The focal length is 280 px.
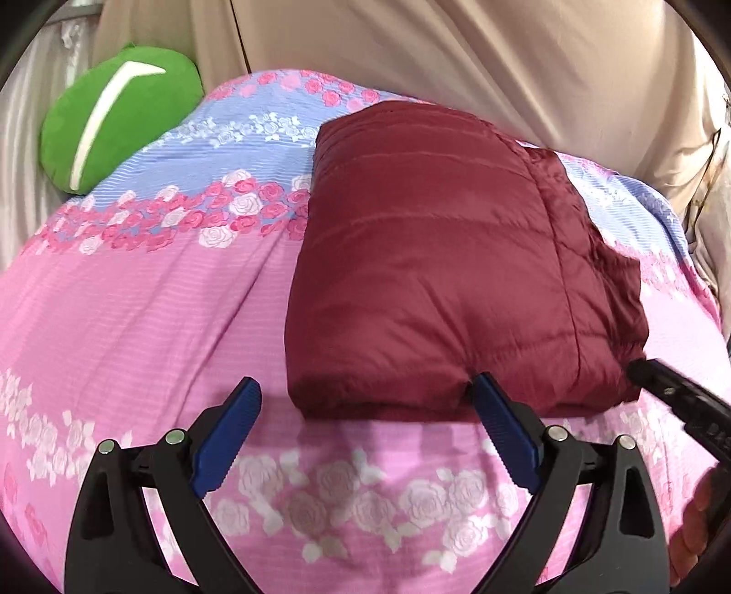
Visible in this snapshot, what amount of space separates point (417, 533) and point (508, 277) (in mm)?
132

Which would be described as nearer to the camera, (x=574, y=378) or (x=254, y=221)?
(x=574, y=378)

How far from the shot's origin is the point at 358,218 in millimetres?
132

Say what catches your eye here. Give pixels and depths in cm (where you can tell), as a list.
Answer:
- green plush cushion (119, 128)
- dark red quilted puffer jacket (438, 255): 11.8 cm

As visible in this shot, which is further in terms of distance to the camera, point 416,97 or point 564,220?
point 416,97

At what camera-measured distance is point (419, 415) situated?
0.421 ft

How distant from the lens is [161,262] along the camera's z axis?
0.20m

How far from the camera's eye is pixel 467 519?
10.2cm

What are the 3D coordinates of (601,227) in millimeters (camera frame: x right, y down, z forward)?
(400, -116, 338)

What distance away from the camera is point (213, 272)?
0.20m

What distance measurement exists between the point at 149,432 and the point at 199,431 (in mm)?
92

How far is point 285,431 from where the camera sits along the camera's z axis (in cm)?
13.1

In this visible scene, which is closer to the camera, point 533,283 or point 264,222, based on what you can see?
point 533,283

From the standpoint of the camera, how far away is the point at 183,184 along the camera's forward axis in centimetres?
28.6

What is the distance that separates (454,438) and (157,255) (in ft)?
0.91

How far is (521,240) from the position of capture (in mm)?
130

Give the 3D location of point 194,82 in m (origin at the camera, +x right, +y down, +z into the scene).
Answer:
(-0.335, -0.420, 0.354)

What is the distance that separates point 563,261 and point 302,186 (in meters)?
0.27
